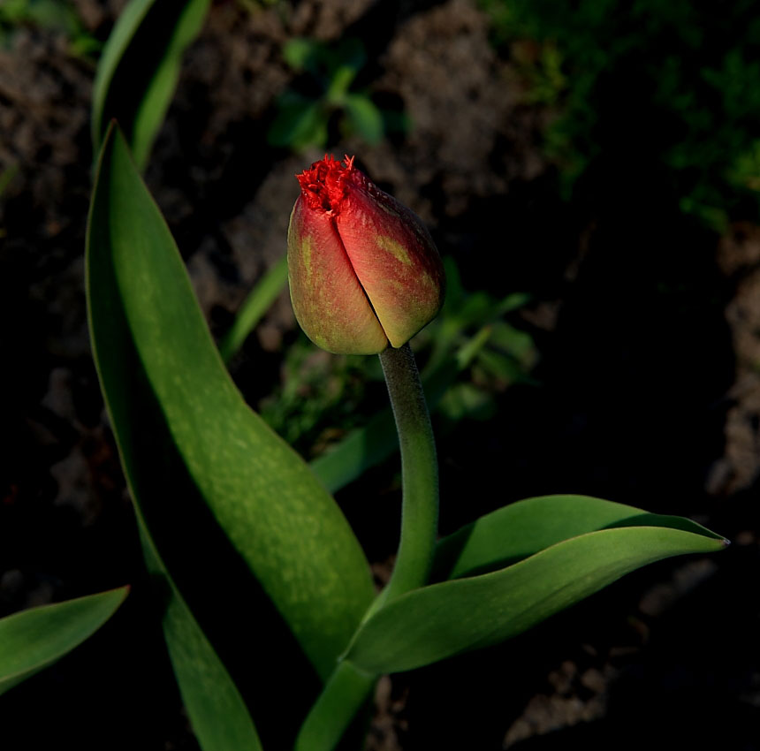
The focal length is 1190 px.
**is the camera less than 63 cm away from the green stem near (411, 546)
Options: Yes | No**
Yes

